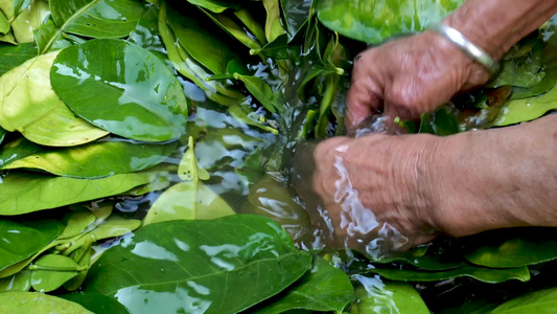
the green leaf at (x=456, y=273) vs the silver bracelet at (x=467, y=47) bigger ... the green leaf
the green leaf at (x=456, y=273)–the silver bracelet at (x=467, y=47) distance ... 7.3 in
the green leaf at (x=456, y=273) camera depth ... 22.6 in
